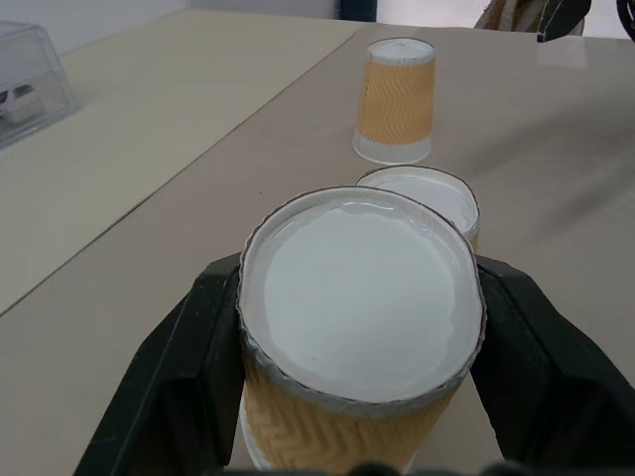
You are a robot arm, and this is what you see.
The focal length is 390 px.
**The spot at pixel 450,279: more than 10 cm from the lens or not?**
No.

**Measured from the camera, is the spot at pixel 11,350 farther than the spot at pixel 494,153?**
No.

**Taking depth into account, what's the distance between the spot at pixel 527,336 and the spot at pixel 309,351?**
~3.7 cm.

